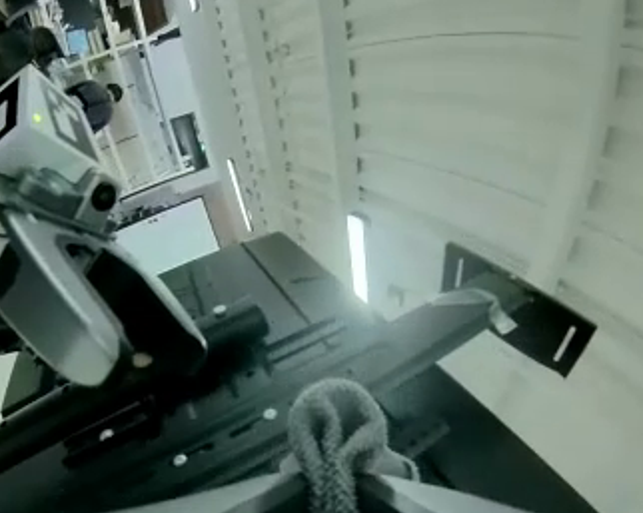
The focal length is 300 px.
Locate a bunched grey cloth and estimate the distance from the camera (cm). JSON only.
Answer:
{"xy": [330, 474], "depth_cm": 8.5}

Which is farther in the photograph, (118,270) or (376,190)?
(376,190)

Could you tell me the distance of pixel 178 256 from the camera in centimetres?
240.6

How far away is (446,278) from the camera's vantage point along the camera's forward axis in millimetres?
505

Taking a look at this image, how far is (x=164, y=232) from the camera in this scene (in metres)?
2.276

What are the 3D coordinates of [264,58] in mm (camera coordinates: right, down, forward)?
(-638, -2235, 3220)

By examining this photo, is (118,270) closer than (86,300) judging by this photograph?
No

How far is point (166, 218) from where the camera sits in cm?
224.8

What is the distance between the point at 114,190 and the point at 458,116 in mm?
1764

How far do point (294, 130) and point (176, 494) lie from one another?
3.496 meters

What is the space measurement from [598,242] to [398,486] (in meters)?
1.537

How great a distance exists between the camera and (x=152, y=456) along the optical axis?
0.709ft

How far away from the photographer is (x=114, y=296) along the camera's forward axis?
168 mm

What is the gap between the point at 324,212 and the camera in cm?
335.9

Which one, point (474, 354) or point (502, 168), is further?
point (474, 354)

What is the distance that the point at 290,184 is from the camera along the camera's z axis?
396.1 cm

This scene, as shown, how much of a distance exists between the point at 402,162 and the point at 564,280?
1.269 meters

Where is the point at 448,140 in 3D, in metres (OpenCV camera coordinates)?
(0.708, -0.683, 1.650)
